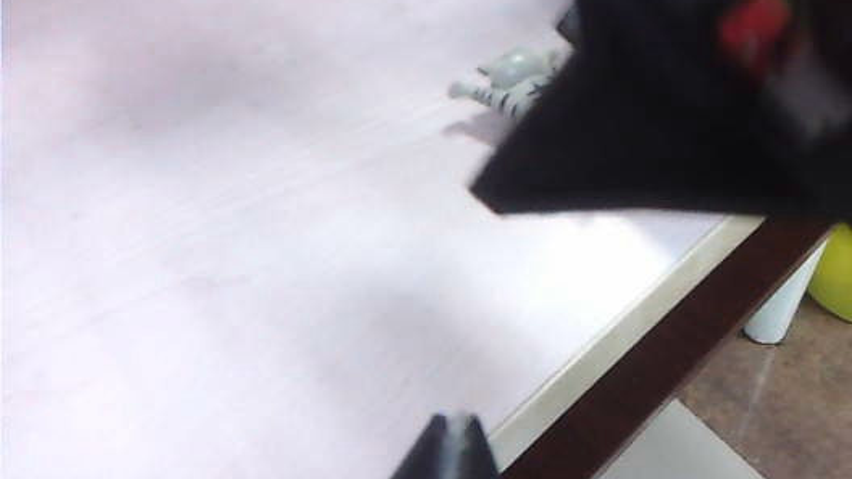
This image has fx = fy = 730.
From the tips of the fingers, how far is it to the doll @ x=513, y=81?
From the end effector fingertips to the doll @ x=513, y=81 it is 14.7 centimetres.
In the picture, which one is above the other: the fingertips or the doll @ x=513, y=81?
The doll @ x=513, y=81 appears above the fingertips in the picture.
